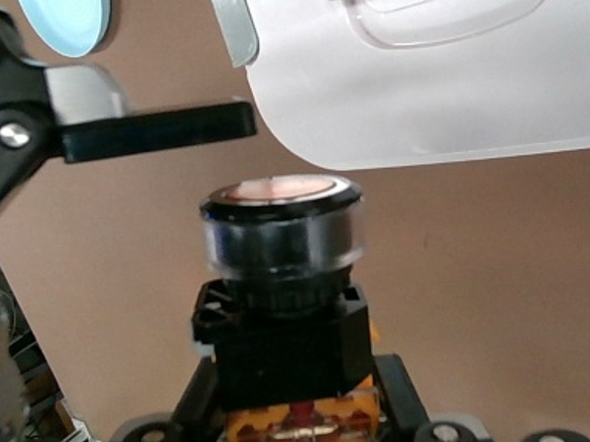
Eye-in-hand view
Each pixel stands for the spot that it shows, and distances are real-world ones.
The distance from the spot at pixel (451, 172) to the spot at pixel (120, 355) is 0.83 metres.
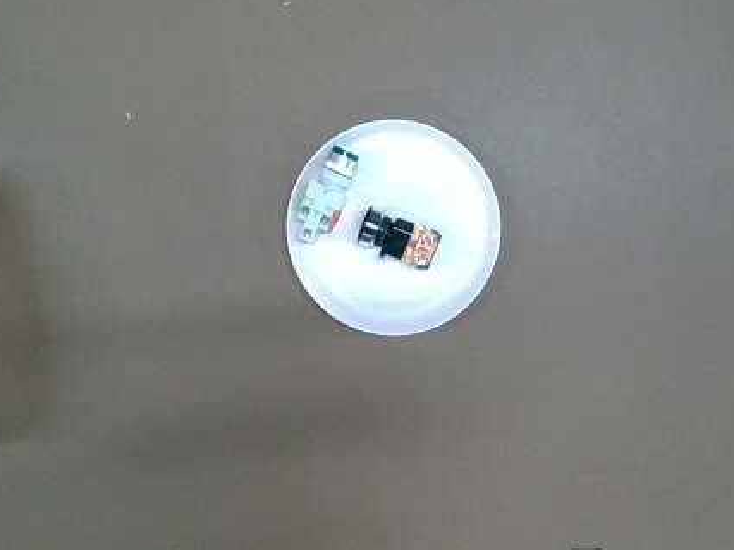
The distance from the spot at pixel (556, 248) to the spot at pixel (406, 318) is 0.15 metres.
